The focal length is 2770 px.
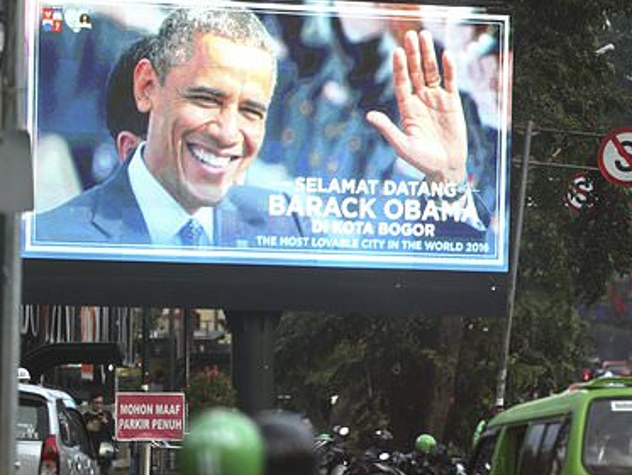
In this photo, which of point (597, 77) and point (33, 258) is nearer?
point (33, 258)

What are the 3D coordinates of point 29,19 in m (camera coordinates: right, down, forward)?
(-3.64, -2.76, 35.26)

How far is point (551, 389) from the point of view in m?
49.3

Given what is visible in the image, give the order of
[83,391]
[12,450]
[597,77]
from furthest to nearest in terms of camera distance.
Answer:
[83,391], [597,77], [12,450]

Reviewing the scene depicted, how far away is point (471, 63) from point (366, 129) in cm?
164

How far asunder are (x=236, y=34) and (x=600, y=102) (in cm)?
1383

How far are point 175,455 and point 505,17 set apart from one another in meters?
8.51

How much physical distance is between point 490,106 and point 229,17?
354 centimetres

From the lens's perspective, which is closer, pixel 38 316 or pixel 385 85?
pixel 385 85

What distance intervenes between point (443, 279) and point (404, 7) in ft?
11.6

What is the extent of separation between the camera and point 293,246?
3541 cm

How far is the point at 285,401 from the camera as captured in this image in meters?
52.6

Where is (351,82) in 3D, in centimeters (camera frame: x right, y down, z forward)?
(46, -199, 3563)

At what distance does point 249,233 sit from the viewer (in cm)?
3528

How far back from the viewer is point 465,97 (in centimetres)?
3576

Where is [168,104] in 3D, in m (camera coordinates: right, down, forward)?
(-1.87, -1.68, 35.12)

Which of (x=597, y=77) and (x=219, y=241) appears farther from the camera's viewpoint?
(x=597, y=77)

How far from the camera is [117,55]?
116 feet

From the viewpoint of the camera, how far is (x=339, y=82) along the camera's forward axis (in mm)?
35662

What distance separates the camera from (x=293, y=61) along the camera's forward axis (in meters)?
35.6

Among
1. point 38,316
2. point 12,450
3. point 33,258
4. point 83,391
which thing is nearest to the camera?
point 12,450

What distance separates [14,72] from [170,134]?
18604 millimetres

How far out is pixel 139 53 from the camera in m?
35.4
